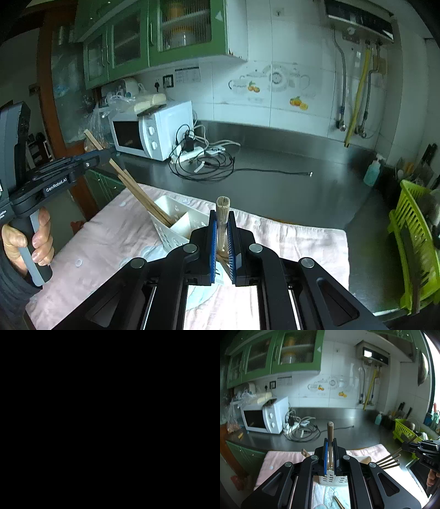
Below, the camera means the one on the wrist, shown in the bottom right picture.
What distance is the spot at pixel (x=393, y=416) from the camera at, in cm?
82.4 cm
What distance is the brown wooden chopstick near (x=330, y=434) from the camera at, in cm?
10.8 cm
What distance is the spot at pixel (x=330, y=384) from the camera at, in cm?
83.4 cm
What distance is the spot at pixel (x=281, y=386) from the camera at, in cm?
74.5 cm
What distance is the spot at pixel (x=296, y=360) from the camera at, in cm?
53.2 cm
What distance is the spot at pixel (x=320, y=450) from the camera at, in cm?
9.5 cm
